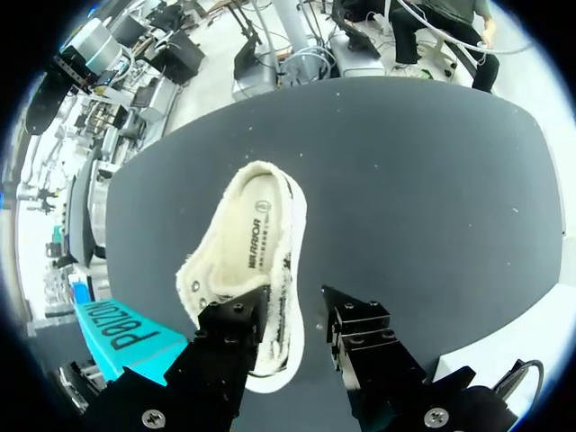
From this vantage point, how far off is the insole near 240,247 in cm? A rough figure will do. Reply in plain English. In this image, the depth of the insole near 240,247 is roughly 18 centimetres.
Which is closer to where the photo was taken from, pixel 208,333 or pixel 320,380? Reply in plain English. The nearer to the camera, of pixel 208,333 and pixel 320,380, is pixel 208,333.
Depth-wise, how much farther is pixel 217,118 than pixel 349,136 in cm? A rough figure will do. Reply in plain English. Relative to the camera, pixel 217,118 is deeper than pixel 349,136 by 6 centimetres.
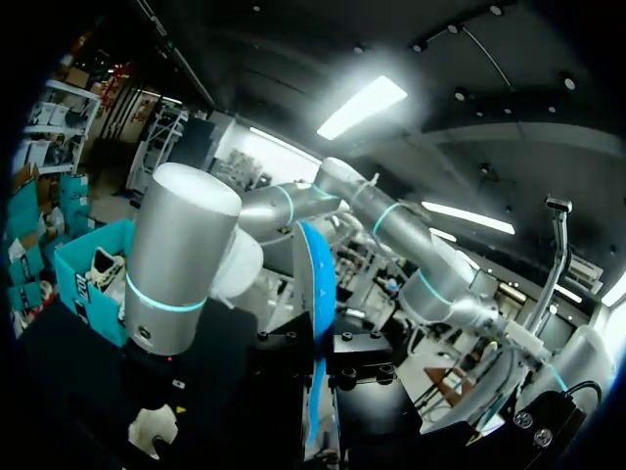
From this vantage point, how far off is pixel 492,182 in cm? A rough figure will do. Reply in plain English. In this image, the depth of pixel 492,182 is roughly 268 centimetres.
Which is closer to where the photo was taken from, pixel 391,94 or pixel 478,153? Reply in plain English. The nearer to the camera, of pixel 391,94 and pixel 478,153, is pixel 391,94.
Depth-wise, how much farther is pixel 469,174 than pixel 454,106 in cm? A rough figure will do. Reply in plain English. Relative to the camera, pixel 469,174 is deeper than pixel 454,106 by 138 centimetres.
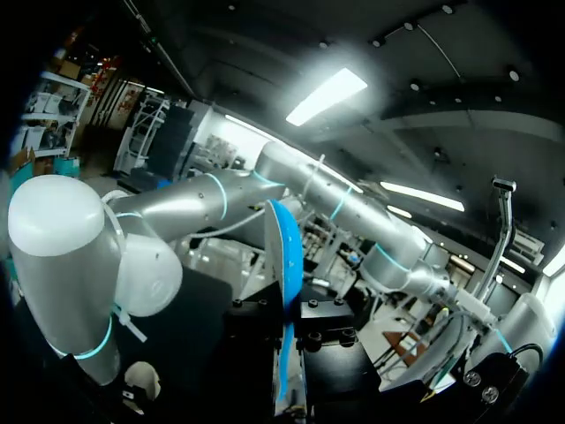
From this vantage point, how far off is pixel 380,99 in cm? A rough figure will do. Reply in plain English. In this image, the depth of pixel 380,99 is roughly 222 centimetres.
Which is closer to where the photo was taken from, pixel 260,98 or pixel 406,140? Reply in plain English. The nearer to the camera, of pixel 260,98 and pixel 406,140, is pixel 406,140.
Depth-wise, how much farther is pixel 433,234 than pixel 349,70 in cm? A rough figure will do. Reply in plain English. Relative to the camera, pixel 433,234 is deeper than pixel 349,70 by 423 centimetres.
